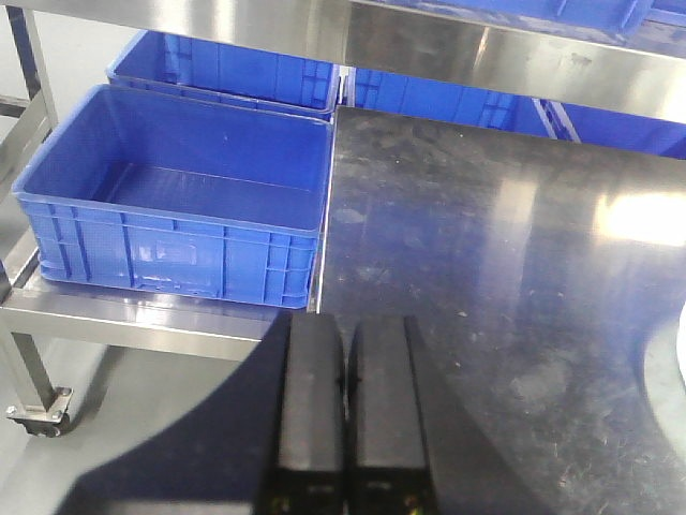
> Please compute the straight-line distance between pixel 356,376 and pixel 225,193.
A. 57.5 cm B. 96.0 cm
B
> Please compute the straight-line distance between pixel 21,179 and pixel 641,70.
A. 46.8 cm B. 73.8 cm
B
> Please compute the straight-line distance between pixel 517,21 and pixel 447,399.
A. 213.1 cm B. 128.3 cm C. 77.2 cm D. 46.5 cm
D
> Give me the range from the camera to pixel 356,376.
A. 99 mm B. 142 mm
A
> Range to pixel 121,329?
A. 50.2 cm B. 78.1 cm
B
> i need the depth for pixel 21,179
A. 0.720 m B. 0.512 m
A
